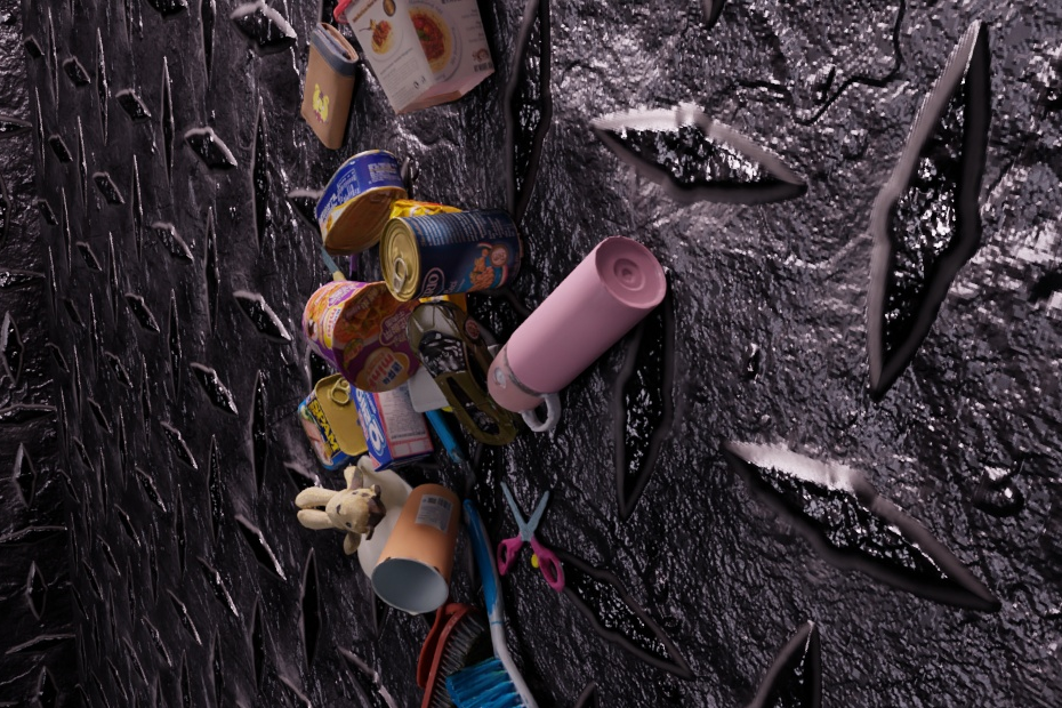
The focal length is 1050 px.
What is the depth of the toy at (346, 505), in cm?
124.3
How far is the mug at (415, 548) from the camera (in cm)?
107.2
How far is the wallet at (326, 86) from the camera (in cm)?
120.4
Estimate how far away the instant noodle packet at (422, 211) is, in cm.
106.2
